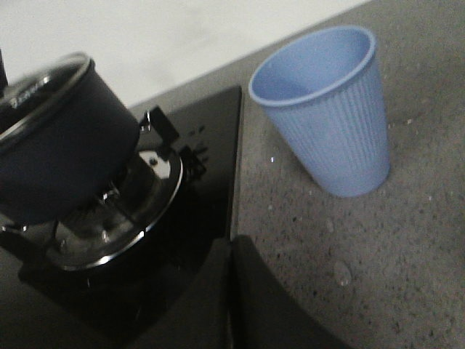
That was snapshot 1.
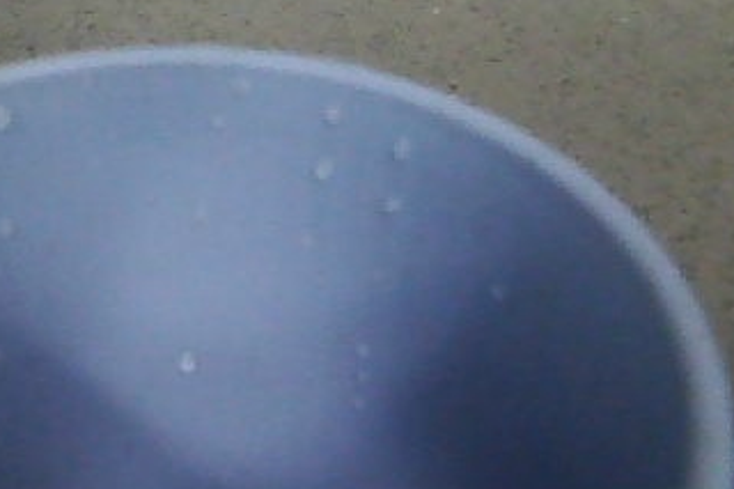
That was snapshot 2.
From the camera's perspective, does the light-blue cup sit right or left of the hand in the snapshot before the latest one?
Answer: right
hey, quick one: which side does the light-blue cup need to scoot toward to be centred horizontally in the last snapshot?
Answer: right
